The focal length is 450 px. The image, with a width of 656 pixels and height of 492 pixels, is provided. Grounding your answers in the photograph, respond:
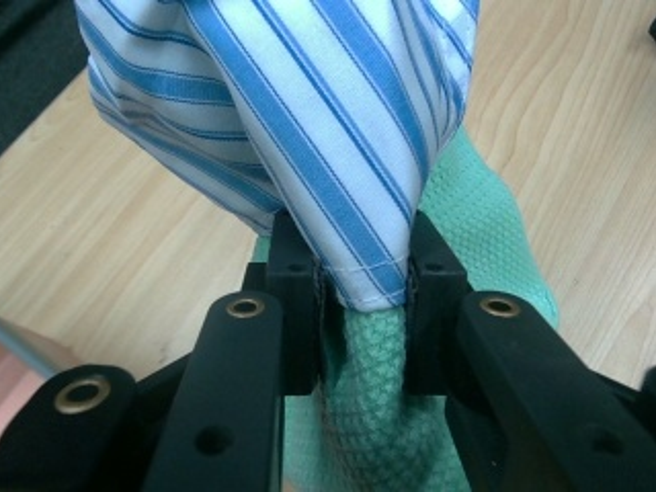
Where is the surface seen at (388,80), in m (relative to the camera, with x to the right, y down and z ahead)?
(0.011, -0.029, 0.079)

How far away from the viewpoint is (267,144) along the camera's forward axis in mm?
80

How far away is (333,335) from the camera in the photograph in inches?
3.73

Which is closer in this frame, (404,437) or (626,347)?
(404,437)

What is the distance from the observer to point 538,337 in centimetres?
6.9

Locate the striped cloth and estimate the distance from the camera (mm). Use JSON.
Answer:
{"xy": [312, 113], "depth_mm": 78}

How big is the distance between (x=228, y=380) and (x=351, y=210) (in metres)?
0.038

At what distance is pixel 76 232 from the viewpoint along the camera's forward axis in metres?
0.338

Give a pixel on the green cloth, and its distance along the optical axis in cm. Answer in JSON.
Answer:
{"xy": [384, 400], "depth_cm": 8.5}

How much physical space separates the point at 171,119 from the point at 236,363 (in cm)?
5.7

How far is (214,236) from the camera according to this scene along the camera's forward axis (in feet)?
1.045

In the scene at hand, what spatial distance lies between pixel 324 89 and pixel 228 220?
255 mm

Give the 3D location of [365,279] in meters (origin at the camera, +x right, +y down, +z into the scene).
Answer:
(0.007, 0.007, 0.087)

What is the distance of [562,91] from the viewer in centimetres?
32.3

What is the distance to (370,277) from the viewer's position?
87mm

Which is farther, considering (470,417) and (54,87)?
(54,87)

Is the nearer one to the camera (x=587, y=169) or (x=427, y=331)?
(x=427, y=331)

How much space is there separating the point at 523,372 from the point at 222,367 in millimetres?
42

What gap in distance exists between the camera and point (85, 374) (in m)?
0.063
